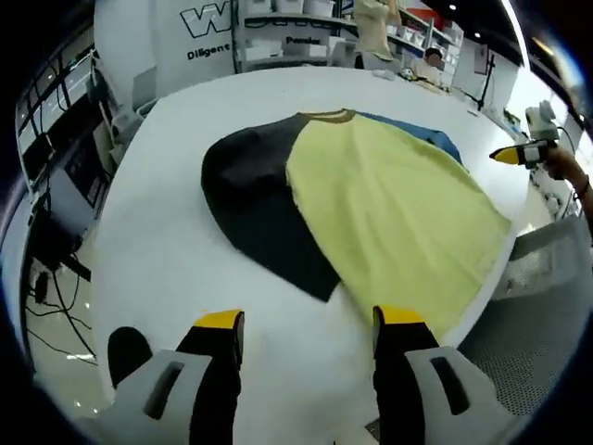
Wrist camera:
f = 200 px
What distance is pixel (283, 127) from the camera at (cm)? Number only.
32.7
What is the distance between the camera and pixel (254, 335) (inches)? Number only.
5.7
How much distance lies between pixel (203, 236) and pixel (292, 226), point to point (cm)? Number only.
10.0
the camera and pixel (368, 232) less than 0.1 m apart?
Nope.
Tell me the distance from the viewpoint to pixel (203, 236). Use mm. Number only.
199
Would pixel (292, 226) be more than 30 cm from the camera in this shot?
Nope.
